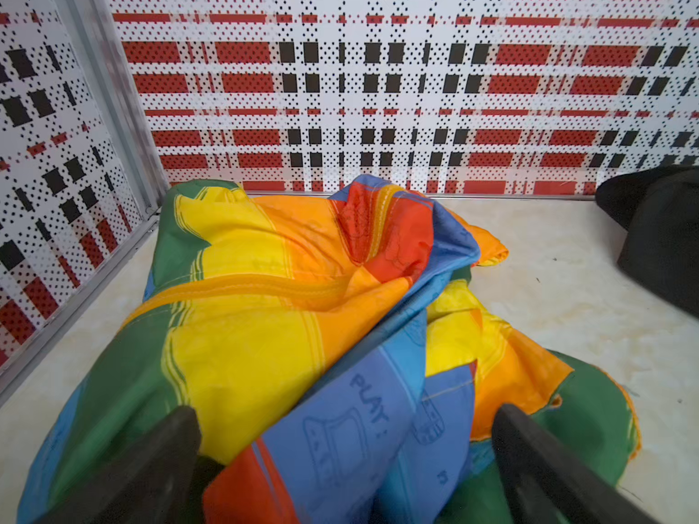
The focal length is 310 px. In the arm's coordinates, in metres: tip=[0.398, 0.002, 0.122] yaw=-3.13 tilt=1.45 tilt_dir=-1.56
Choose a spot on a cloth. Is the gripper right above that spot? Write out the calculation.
Cloth: pixel (312, 324)
Where the gripper would land: (342, 441)
Gap right in the image ≈ -0.012 m
Gap up in the image ≈ 0.044 m
Image right, in the arm's axes = (cos(yaw), sin(yaw)) = (cos(-3.13), sin(-3.13)) = (-1.000, -0.012)
Image up, in the arm's axes = (-sin(yaw), cos(yaw)) = (0.012, -1.000)
Move = gap right × image right + gap up × image up = -0.012 × (-1.000, -0.012) + 0.044 × (0.012, -1.000) = (0.013, -0.044) m
Target = tip + move = (0.398, 0.002) + (0.013, -0.044) = (0.411, -0.042) m
Distance to move = √(0.013² + (-0.044)²) = 0.046 m
Lined up (within 0.02 m)? 0.046 ≥ 0.02, so no
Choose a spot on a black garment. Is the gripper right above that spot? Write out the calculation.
Black garment: pixel (697, 214)
Where the gripper would land: (342, 441)
Gap right in the image ≈ 0.363 m
Gap up in the image ≈ 0.221 m
Image right, in the arm's axes = (cos(yaw), sin(yaw)) = (cos(-3.13), sin(-3.13)) = (-1.000, -0.012)
Image up, in the arm's axes = (-sin(yaw), cos(yaw)) = (0.012, -1.000)
Move = gap right × image right + gap up × image up = 0.363 × (-1.000, -0.012) + 0.221 × (0.012, -1.000) = (-0.360, -0.225) m
Target = tip + move = (0.398, 0.002) + (-0.360, -0.225) = (0.038, -0.223) m
Distance to move = √((-0.360)² + (-0.225)²) = 0.425 m
Lined up (within 0.02 m)? 0.425 ≥ 0.02, so no
